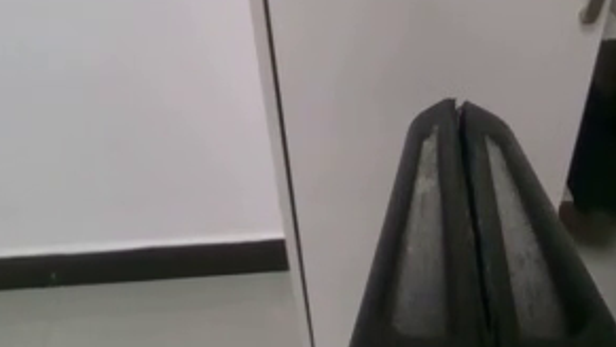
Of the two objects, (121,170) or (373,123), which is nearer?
(373,123)

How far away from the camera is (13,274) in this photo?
1.213 m

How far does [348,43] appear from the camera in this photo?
54.3cm

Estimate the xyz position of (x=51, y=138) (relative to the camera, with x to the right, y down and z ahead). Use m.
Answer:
(-0.357, -0.050, 1.025)

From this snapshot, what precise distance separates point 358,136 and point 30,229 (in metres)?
0.734

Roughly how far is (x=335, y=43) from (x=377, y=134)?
10.6 centimetres

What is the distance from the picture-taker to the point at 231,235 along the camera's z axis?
1.174 metres

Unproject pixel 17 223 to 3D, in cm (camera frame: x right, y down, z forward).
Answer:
(-44.7, 7.6, 114.5)

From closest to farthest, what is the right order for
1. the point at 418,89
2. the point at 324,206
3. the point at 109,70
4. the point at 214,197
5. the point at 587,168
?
the point at 418,89
the point at 324,206
the point at 587,168
the point at 109,70
the point at 214,197

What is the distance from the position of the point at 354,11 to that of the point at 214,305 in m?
0.780

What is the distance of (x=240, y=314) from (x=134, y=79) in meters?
0.442

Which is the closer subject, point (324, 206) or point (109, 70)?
point (324, 206)

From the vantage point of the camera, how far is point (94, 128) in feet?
3.324

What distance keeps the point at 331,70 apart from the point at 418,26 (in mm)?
80

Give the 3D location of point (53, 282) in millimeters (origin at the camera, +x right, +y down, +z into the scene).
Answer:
(-423, 183, 1232)

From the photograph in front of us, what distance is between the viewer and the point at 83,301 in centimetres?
122.4

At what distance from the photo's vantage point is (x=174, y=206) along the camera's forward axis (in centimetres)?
112.4

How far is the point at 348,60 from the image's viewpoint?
0.555 m

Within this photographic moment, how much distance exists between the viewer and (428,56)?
1.820ft

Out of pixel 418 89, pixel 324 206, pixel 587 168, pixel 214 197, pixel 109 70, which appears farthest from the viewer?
pixel 214 197

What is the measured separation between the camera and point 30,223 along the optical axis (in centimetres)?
114.5

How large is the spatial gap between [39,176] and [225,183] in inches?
10.57

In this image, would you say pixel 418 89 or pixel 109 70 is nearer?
pixel 418 89
